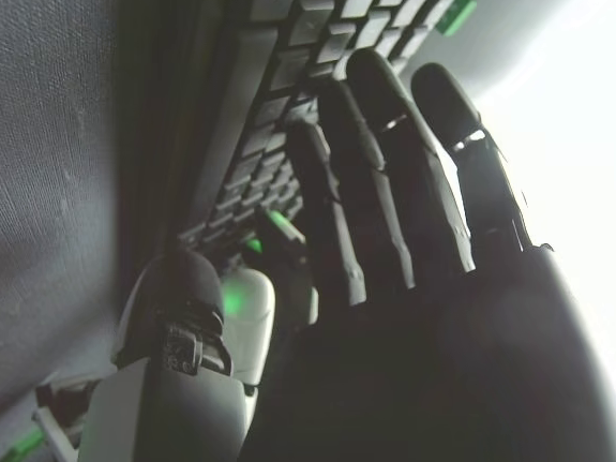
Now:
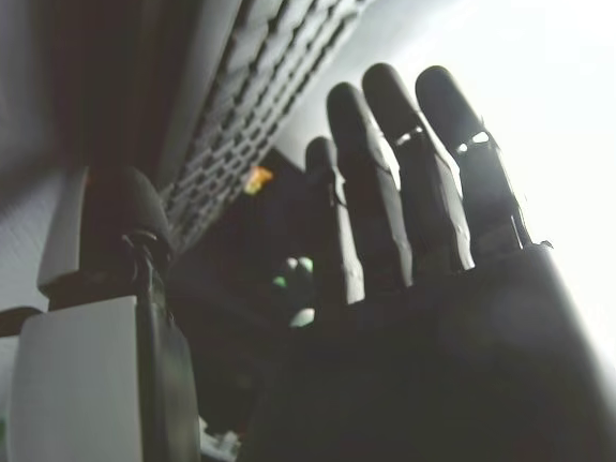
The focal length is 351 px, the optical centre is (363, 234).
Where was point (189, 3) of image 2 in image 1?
[222, 66]
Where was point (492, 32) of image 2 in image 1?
[512, 126]
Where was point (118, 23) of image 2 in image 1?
[172, 78]
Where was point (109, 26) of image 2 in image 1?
[166, 80]
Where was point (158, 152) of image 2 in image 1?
[192, 187]
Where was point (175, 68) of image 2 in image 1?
[210, 115]
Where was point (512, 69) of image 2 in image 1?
[534, 158]
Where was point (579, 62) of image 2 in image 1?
[599, 153]
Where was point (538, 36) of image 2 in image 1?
[556, 130]
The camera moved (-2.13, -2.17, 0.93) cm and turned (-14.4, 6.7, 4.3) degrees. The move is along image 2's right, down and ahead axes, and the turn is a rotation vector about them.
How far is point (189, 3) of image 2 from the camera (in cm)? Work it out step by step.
Same point in image 1: (222, 66)
Lens distortion: small
Without the rotation = (222, 66) rotated by (14.4, -6.7, -4.3) degrees = (121, -61)
Shift in x = 121 − 189 = -68 px
Pixels from centre = 121 − 363 = -242 px
Depth = (focal length × move right − pixels from centre × move ahead) / shift = (351 × (-2.13) − (-242) × 0.93) / (-68) = (-747.63 − (-225.06)) / (-68) = -522.57 / (-68) = 7.7 cm
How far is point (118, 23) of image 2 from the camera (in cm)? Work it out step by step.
Same point in image 1: (172, 78)
Lens distortion: small
Without the rotation = (172, 78) rotated by (14.4, -6.7, -4.3) degrees = (57, -43)
Shift in y = -43 − 23 = -66 px
Pixels from centre = -43 − 234 = -277 px
Depth = (focal length × move down − pixels from centre × move ahead) / shift = (351 × (-2.17) − (-277) × 0.93) / (-66) = (-761.67 − (-257.61)) / (-66) = -504.06 / (-66) = 7.6 cm
